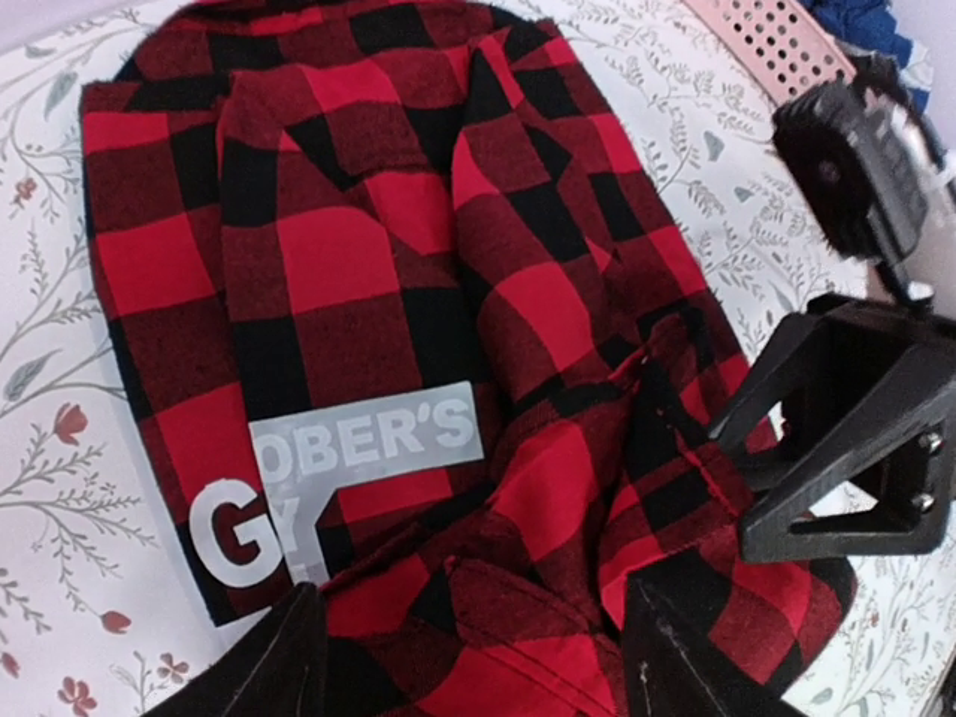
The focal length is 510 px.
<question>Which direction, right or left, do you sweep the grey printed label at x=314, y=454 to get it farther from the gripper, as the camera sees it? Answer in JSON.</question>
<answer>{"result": "left"}</answer>
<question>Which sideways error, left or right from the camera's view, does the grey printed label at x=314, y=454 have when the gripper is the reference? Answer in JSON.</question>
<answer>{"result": "left"}</answer>
